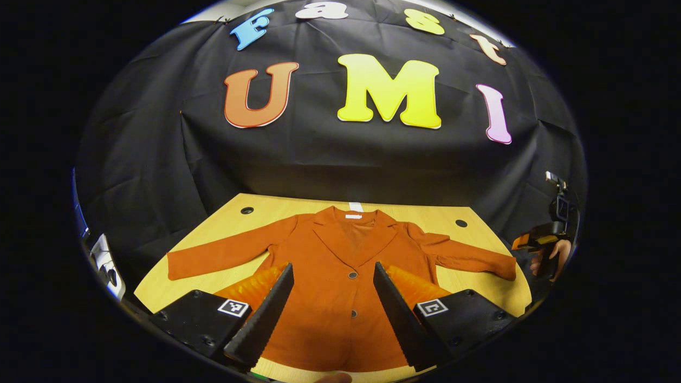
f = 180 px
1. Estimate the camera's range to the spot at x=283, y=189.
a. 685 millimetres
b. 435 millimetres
a.
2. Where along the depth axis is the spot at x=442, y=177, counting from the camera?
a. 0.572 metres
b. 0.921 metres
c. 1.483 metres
a.
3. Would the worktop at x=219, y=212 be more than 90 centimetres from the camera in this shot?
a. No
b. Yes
a.
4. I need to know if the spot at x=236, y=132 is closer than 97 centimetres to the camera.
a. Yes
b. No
a.
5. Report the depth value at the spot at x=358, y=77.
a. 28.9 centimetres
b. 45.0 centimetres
b.
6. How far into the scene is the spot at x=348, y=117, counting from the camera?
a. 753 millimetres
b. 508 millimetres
b.
